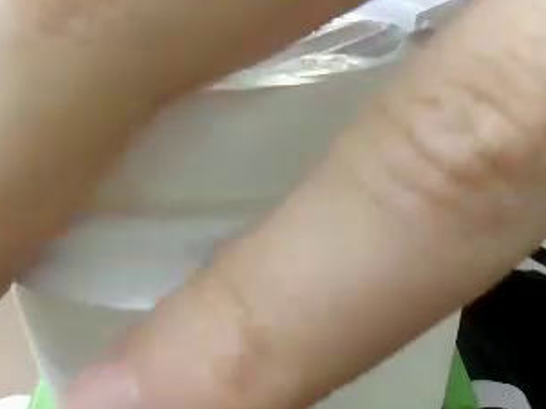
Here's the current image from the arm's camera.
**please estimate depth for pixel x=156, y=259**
7.3 cm.

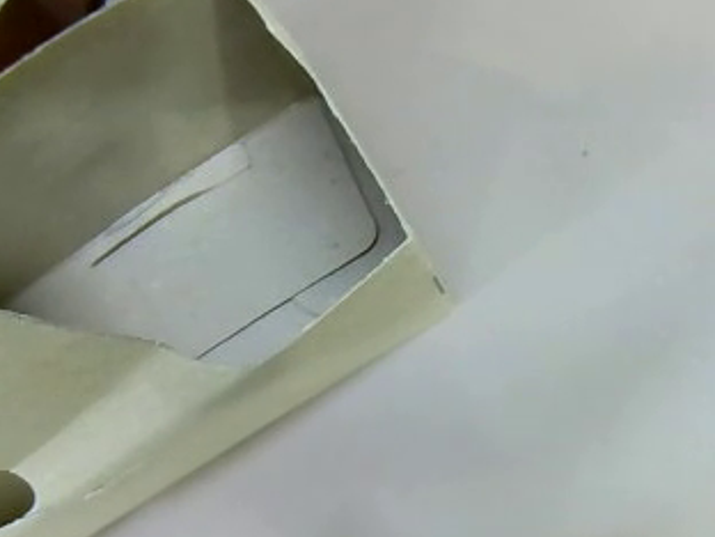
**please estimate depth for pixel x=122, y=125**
23.1 cm.

